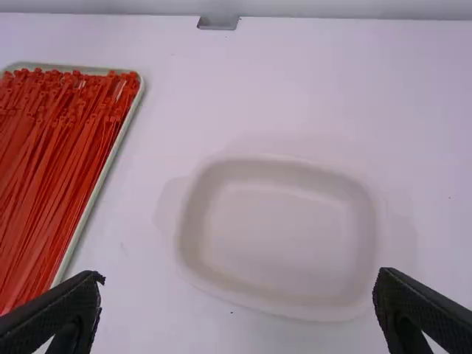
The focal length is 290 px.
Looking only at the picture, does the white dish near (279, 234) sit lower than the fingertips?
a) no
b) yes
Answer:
a)
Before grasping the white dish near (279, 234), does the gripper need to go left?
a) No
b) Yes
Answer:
a)
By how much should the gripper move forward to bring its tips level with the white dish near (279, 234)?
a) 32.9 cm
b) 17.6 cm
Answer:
b)
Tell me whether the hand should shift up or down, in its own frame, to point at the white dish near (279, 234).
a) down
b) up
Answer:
a)
